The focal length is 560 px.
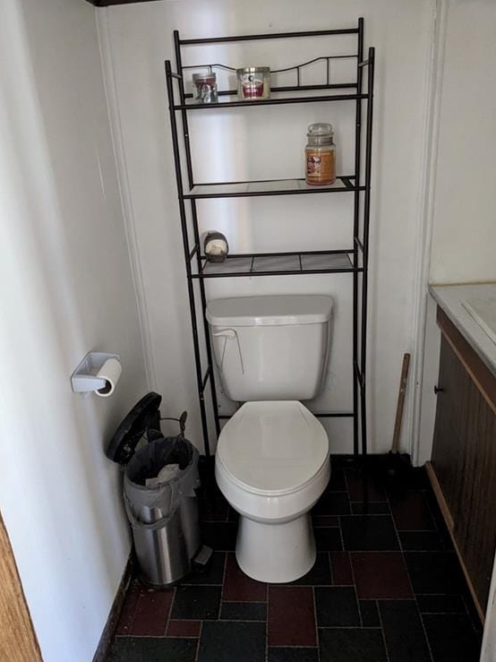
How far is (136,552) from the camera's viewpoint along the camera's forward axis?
1.92 metres

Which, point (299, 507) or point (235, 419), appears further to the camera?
point (235, 419)

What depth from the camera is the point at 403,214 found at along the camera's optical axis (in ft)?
6.65

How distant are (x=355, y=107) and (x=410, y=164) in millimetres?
275

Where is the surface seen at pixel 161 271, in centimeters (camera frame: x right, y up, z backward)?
(-34, 23, -217)

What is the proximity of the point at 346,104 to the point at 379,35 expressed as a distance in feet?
0.75

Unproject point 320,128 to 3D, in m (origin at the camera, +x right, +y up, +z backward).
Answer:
(0.24, 0.68, -1.87)

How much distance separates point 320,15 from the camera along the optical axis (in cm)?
181

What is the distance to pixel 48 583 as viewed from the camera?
1361 millimetres

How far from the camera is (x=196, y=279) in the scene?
2151mm

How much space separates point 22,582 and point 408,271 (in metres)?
1.62

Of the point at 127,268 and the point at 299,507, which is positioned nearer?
the point at 299,507

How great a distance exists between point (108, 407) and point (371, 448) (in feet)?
3.94

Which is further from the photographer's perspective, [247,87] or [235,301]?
[235,301]

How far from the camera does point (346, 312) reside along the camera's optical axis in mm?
2197

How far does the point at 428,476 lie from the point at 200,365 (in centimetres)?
104

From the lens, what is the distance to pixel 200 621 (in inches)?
70.8

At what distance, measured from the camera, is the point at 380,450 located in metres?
2.43

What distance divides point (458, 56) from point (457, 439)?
48.5 inches

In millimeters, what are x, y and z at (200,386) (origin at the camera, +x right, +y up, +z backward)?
(-181, -213, -2134)

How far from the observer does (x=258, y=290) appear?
2.18 metres
